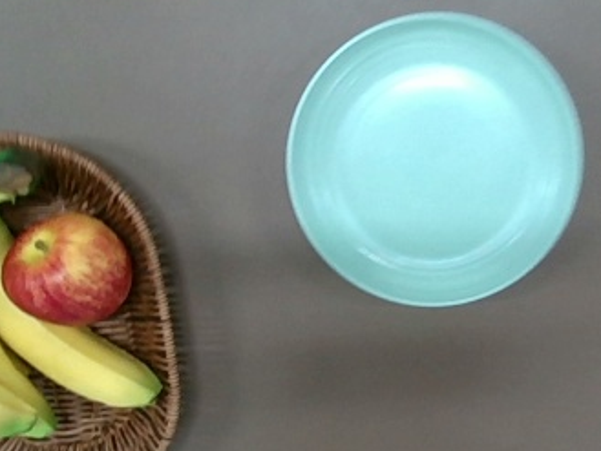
What would you say the width of the pale mint-green plate is? Answer in centimetres.
Approximately 19.7 centimetres.
closer one? the red-yellow apple / the brown wicker basket
The red-yellow apple.
Tell me the distance from the camera to the pale mint-green plate. Answer in centimetres.
Approximately 49.6 centimetres.
